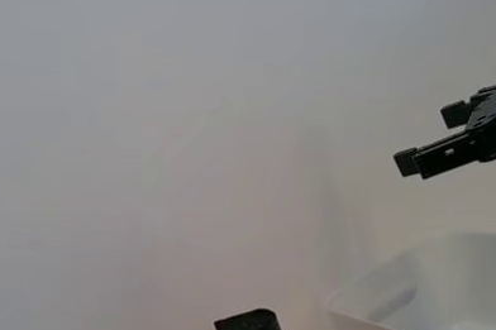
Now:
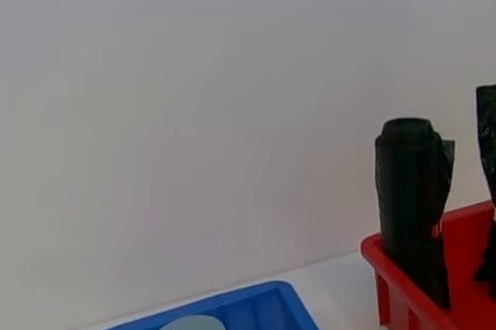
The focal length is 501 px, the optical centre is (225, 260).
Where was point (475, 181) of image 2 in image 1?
out of view
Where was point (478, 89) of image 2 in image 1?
[216, 323]
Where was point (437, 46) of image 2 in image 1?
[188, 279]
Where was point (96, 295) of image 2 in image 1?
out of view
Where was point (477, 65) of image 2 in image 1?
[229, 285]
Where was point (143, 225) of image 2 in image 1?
out of view
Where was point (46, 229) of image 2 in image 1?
out of view
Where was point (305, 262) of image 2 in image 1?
out of view
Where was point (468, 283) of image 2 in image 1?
out of view
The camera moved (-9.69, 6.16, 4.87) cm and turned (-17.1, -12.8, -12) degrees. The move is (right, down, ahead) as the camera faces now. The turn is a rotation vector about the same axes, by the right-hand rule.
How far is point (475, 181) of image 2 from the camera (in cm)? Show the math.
In image 1: out of view, so can't triangulate
Depth by eye ~ 49.6 cm
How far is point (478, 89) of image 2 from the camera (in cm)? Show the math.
In image 1: (216, 323)
Lens distortion: small
With the camera's turn undone = (216, 323) rotated by (17.1, 12.8, 12) degrees = (332, 181)
Parallax in x = 332 - 478 = -146 px
Pixels from centre = 332 - 225 = 107 px
Depth = (focal length * move right - pixels from centre * move ahead) / parallax = (501 * (-9.69) - 107 * 4.87) / (-146) = (-4854.69 - 521.09) / (-146) = -5375.78 / (-146) = 36.8 cm
